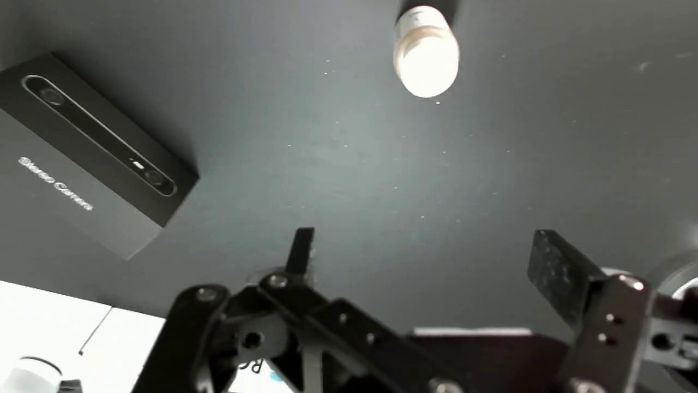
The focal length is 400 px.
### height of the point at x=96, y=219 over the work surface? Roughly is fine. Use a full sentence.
Relative to the work surface, the height of the point at x=96, y=219 is 0.10 metres.

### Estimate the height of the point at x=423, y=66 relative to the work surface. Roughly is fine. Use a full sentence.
The point at x=423, y=66 is 0.11 metres above the work surface.

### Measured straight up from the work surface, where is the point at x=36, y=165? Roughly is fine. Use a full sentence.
Relative to the work surface, the height of the point at x=36, y=165 is 0.10 metres.

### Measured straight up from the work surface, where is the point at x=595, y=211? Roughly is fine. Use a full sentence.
Relative to the work surface, the height of the point at x=595, y=211 is 0.00 metres.

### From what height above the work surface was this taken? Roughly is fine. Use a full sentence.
The lens's height over the work surface is 0.41 metres.

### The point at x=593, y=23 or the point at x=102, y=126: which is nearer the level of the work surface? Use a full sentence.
Of the point at x=593, y=23 and the point at x=102, y=126, the point at x=593, y=23 is lower.

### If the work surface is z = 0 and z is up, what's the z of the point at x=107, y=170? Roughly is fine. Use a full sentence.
Relative to the work surface, the height of the point at x=107, y=170 is 0.08 metres.

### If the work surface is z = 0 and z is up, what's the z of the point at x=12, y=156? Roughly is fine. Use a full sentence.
The point at x=12, y=156 is 0.10 metres above the work surface.

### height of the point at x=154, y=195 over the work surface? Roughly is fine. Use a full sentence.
Measured up from the work surface, the point at x=154, y=195 is at 0.07 metres.

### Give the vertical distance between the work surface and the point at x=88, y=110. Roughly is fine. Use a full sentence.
Relative to the work surface, the height of the point at x=88, y=110 is 0.03 metres.

